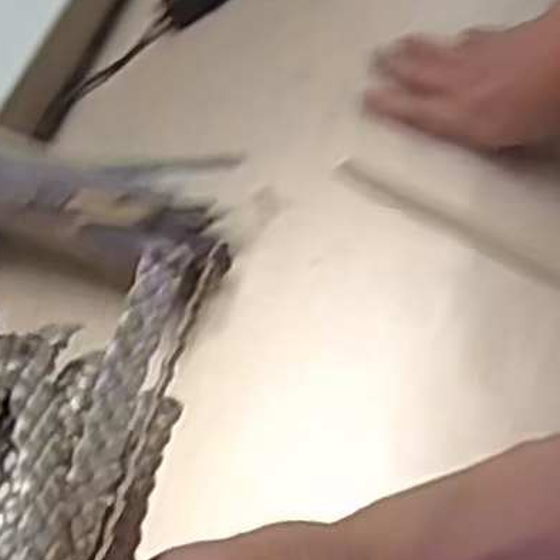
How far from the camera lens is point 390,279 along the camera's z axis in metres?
0.590

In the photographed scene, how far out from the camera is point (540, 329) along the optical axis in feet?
1.817

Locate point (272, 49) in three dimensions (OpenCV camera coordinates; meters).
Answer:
(-0.005, -0.154, 0.715)

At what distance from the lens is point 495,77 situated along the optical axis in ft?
2.007

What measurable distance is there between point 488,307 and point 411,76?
0.172m

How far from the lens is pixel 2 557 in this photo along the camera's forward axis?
0.834 ft

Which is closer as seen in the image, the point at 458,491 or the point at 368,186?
the point at 458,491

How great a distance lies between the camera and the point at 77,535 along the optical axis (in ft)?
0.890

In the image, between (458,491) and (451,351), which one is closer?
(458,491)

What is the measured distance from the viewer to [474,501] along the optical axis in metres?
0.310

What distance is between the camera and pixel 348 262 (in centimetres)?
60.3

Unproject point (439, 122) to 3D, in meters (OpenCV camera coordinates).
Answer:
(0.096, -0.095, 0.642)

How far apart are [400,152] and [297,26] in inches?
5.77

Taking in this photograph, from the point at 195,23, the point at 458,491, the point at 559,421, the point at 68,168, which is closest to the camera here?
the point at 458,491

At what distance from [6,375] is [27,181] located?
1.092 ft

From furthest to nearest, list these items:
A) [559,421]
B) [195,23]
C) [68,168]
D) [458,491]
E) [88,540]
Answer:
[195,23], [68,168], [559,421], [458,491], [88,540]

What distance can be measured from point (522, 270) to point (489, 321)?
0.119 ft

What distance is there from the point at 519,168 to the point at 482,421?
15.3 cm

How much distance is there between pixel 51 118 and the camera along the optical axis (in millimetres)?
722

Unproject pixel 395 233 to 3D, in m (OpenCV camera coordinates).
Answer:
(0.066, -0.026, 0.607)

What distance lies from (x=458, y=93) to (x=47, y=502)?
435 mm

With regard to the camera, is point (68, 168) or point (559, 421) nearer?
point (559, 421)

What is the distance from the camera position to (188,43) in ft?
2.381
